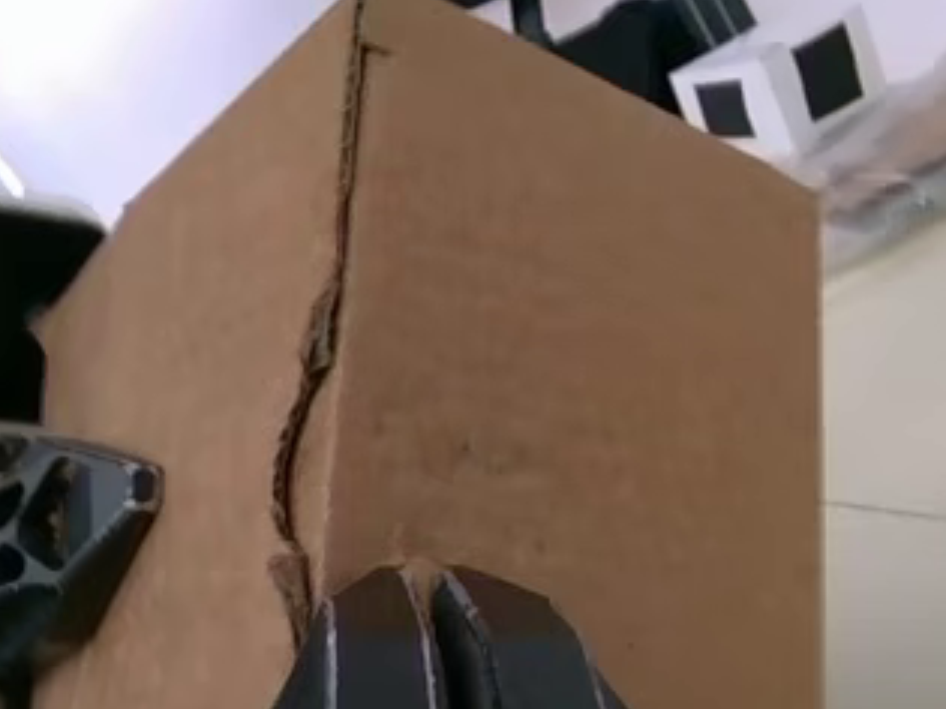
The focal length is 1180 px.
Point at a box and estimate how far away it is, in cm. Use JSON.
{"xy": [448, 304], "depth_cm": 11.3}
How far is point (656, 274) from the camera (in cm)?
12.9
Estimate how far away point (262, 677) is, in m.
0.106
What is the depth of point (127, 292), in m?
0.170
